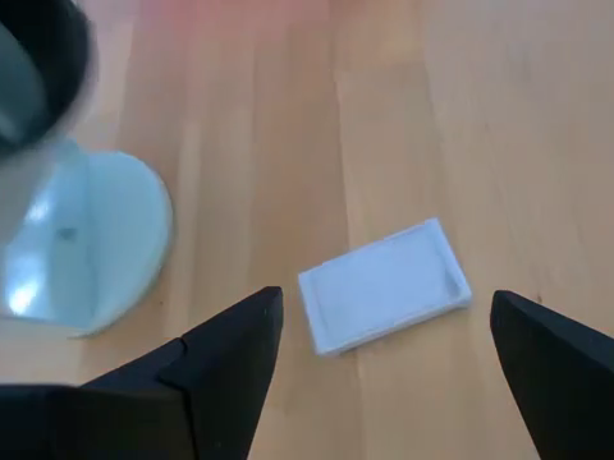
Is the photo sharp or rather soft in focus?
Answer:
The photo is rather soft and blurry.
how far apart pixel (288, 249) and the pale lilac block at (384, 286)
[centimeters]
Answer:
approximately 5.6 cm
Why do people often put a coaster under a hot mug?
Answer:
A coaster protects the table from heat and ring marks.
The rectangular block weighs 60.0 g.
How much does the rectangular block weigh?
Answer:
60.0 g
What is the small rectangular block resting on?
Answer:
A wooden surface
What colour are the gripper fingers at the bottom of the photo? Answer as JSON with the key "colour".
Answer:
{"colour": "black"}
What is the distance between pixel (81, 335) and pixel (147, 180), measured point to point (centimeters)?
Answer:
approximately 8.6 cm
